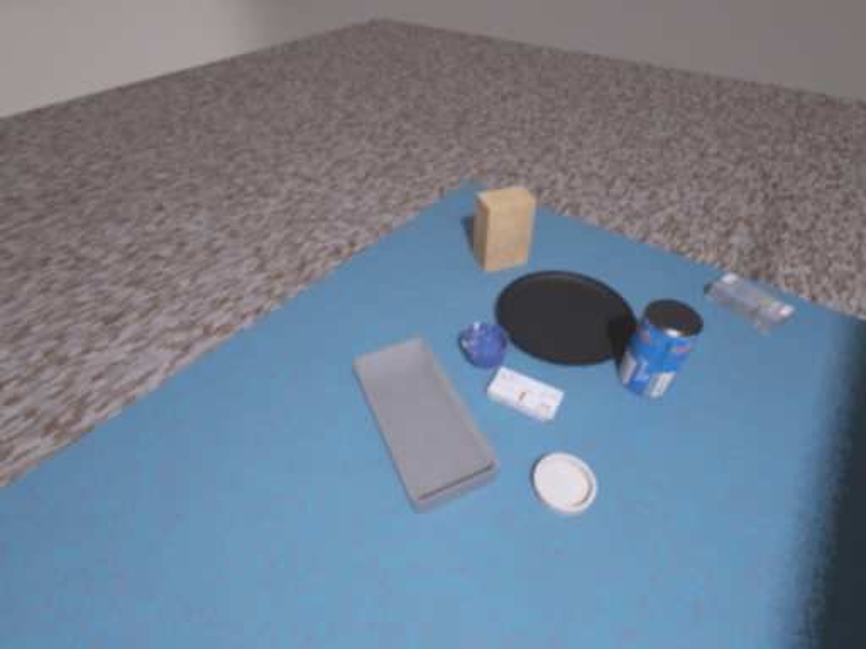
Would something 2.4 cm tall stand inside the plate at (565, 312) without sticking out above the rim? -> no
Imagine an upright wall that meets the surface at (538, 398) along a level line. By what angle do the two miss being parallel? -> 90 deg
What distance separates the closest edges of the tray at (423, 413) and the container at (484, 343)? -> 4.5 cm
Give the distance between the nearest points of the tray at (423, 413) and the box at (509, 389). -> 4.3 cm
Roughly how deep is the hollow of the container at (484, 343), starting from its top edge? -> 2.8 cm
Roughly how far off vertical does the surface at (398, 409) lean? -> 90 deg
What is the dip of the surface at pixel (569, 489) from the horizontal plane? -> 0 deg
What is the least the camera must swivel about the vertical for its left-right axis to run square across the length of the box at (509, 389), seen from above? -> 59 deg
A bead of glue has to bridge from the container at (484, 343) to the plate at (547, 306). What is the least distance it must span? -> 0.8 cm
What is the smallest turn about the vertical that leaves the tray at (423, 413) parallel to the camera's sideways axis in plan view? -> 66 deg
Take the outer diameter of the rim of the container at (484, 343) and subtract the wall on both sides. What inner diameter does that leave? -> 6.3 cm
